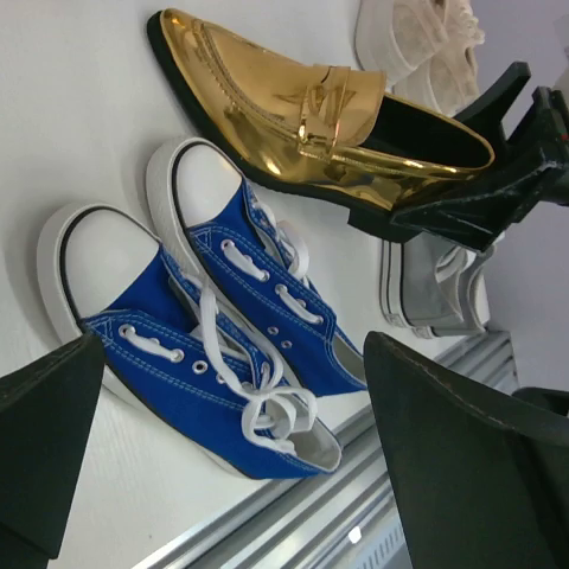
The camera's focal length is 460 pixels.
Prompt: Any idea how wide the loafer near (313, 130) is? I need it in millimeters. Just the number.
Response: 101

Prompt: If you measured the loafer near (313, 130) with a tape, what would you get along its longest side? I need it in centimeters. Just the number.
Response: 24.6

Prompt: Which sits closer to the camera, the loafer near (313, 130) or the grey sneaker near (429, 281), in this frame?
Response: loafer

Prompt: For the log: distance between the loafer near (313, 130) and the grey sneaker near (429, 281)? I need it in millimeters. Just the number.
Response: 263

